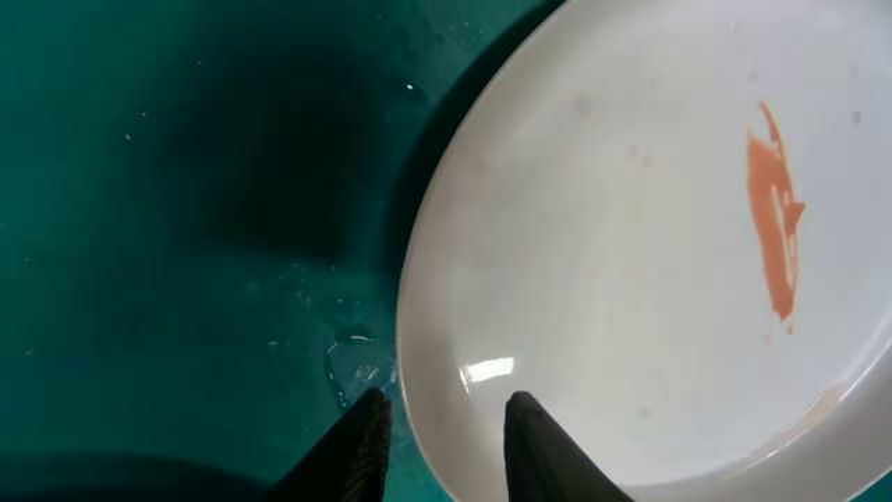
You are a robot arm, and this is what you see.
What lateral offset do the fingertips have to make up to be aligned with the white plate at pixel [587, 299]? right: 0.041 m
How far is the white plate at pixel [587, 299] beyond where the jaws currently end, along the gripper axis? 0.041 m
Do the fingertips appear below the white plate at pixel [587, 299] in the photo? yes
